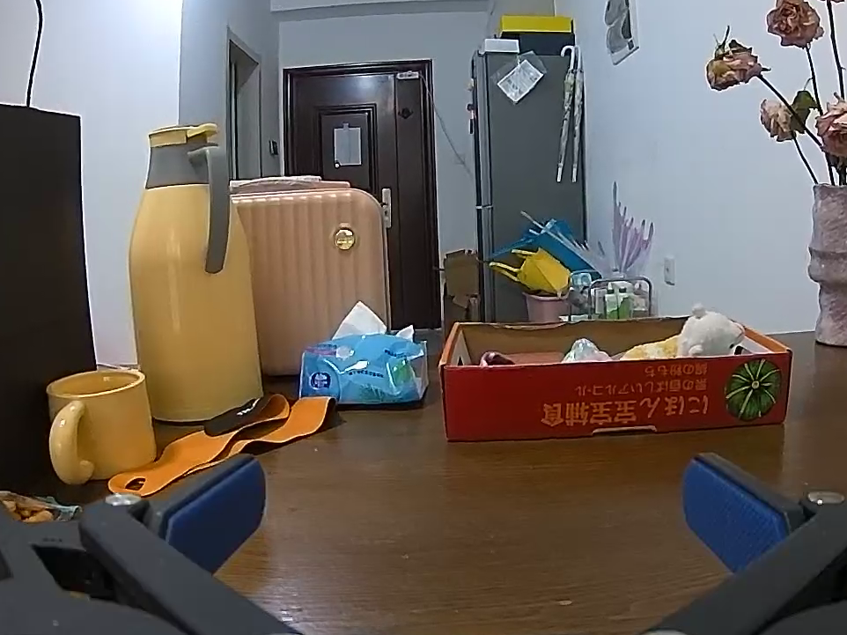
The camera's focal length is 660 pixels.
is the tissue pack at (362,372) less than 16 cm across yep
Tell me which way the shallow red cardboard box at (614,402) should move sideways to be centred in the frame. left
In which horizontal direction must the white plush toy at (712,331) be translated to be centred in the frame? left
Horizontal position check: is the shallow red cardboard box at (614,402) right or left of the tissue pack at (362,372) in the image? right
